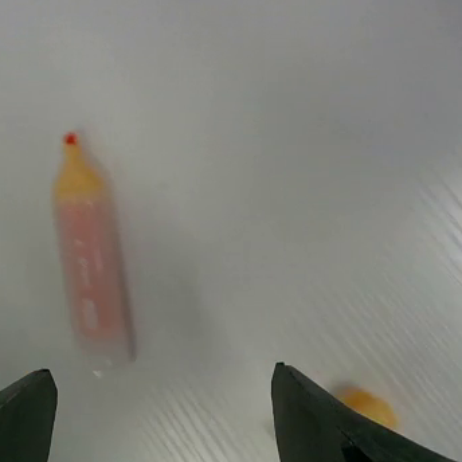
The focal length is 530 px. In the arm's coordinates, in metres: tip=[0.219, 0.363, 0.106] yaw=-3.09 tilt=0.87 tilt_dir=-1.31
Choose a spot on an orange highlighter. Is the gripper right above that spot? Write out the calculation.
Orange highlighter: at (87, 231)
Spot straight below the gripper: (214, 351)
Gap right in the image ≈ -0.052 m
Gap up in the image ≈ 0.051 m
Image right, in the arm's axes = (cos(yaw), sin(yaw)) = (cos(-3.09), sin(-3.09)) = (-0.999, -0.052)
Image up, in the arm's axes = (-sin(yaw), cos(yaw)) = (0.052, -0.999)
Move = gap right × image right + gap up × image up = -0.052 × (-0.999, -0.052) + 0.051 × (0.052, -0.999) = (0.055, -0.048) m
Target = tip + move = (0.219, 0.363) + (0.055, -0.048) = (0.274, 0.315) m
Length of the move = √(0.055² + (-0.048)²) = 0.073 m
Lined up (within 0.02 m)? 0.073 ≥ 0.02, so no
